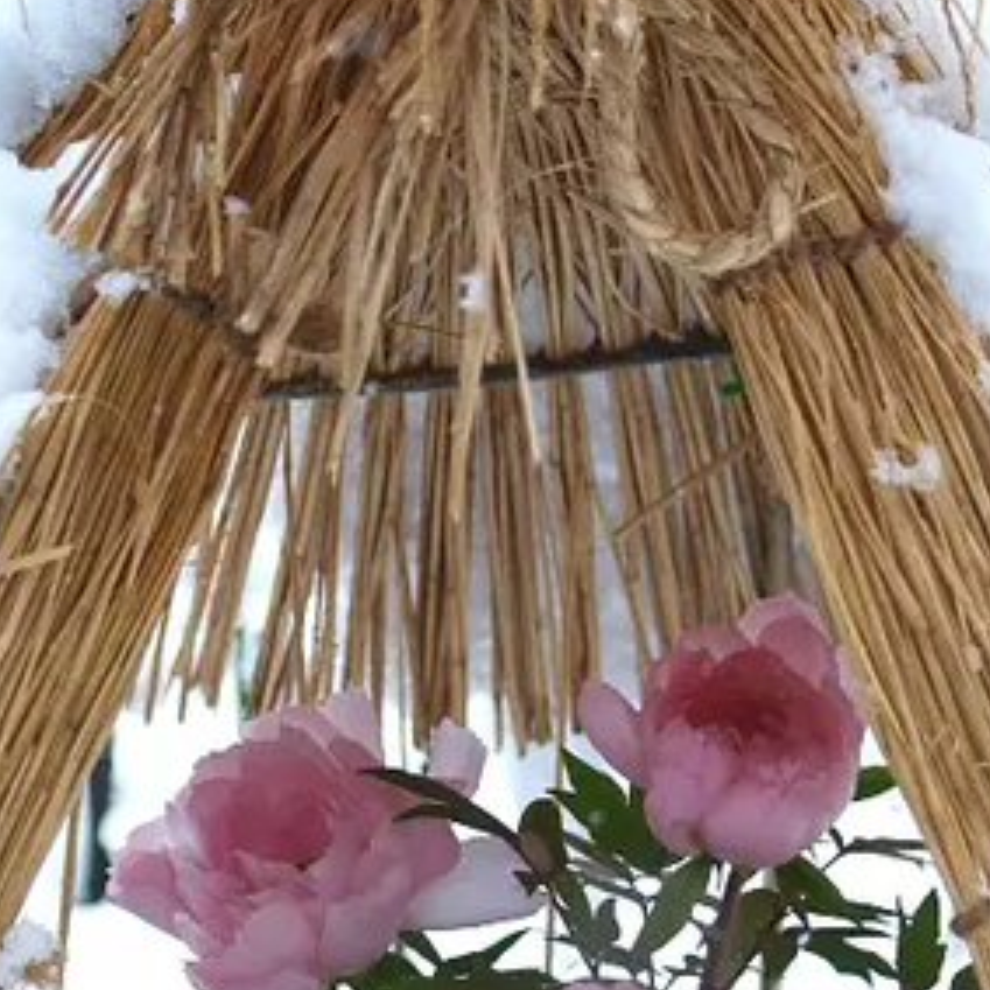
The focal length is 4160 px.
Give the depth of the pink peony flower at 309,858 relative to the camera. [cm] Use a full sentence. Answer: The z-distance from the camera to the pink peony flower at 309,858 is 152.8 cm.
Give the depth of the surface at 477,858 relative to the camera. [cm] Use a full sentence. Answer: The z-distance from the camera to the surface at 477,858 is 153.6 cm.
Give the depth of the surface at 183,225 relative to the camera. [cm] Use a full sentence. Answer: The z-distance from the camera to the surface at 183,225 is 143.1 cm.
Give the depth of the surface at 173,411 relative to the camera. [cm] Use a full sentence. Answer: The z-distance from the camera to the surface at 173,411 is 145.7 cm.
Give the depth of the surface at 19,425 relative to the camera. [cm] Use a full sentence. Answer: The z-distance from the camera to the surface at 19,425 is 140.0 cm.
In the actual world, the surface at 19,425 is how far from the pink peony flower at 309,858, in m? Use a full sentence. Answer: The actual distance between the surface at 19,425 and the pink peony flower at 309,858 is close to 0.225 m.
